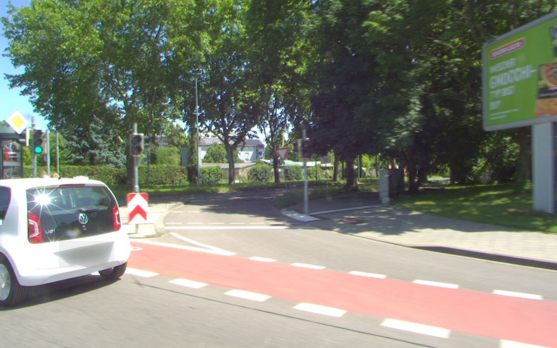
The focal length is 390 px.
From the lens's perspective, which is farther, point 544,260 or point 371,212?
point 371,212

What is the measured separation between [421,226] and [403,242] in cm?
210

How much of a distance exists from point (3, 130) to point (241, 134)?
20.8 meters

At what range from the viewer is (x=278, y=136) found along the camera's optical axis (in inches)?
2269

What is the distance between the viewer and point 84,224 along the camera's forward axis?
4702 millimetres

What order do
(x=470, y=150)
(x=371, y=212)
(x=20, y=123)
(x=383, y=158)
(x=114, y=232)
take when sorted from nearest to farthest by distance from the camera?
1. (x=114, y=232)
2. (x=20, y=123)
3. (x=371, y=212)
4. (x=470, y=150)
5. (x=383, y=158)

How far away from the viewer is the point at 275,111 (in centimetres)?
5383

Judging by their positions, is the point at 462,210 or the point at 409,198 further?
the point at 409,198

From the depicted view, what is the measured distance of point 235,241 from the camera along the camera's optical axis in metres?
9.29

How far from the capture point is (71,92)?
29705mm

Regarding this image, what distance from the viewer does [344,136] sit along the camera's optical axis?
18.5 meters

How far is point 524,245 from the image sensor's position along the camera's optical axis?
8263mm

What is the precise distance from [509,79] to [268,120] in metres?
40.0

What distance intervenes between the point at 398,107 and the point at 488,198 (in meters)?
5.00

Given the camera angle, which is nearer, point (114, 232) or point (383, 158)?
point (114, 232)

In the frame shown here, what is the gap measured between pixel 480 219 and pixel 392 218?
272cm

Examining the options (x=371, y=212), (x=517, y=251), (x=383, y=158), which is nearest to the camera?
(x=517, y=251)

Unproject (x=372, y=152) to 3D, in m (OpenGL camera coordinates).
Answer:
(4.70, 1.03, -19.77)

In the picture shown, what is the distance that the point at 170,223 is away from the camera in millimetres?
12767

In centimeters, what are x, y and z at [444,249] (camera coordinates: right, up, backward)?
(349, -153, -834)

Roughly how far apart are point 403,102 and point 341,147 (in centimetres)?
384

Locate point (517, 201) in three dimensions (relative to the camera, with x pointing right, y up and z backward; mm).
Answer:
(8282, -927, -13831)

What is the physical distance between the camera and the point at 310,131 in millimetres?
20432
